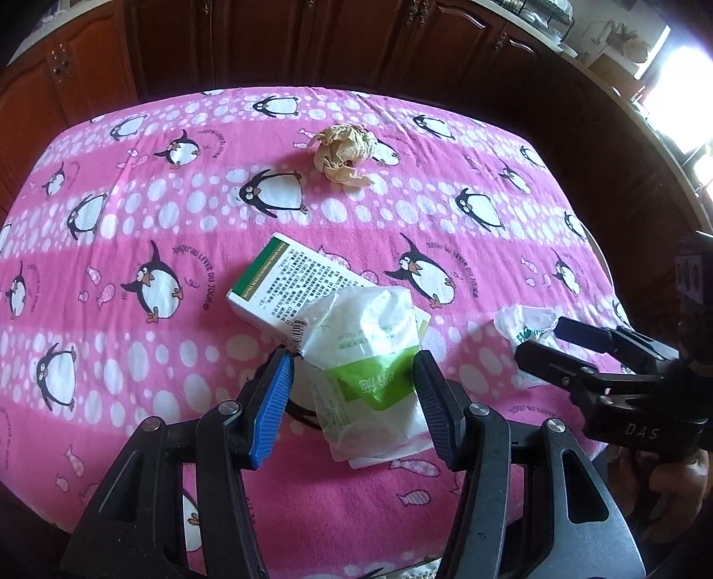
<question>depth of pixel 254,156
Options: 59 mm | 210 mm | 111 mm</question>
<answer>210 mm</answer>
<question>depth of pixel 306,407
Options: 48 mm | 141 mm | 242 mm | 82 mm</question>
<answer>141 mm</answer>
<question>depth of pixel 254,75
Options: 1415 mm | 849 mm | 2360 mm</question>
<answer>849 mm</answer>
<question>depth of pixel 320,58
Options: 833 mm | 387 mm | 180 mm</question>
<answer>833 mm</answer>
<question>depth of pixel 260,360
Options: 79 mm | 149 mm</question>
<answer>149 mm</answer>
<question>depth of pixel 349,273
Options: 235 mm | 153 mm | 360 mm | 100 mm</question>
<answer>153 mm</answer>
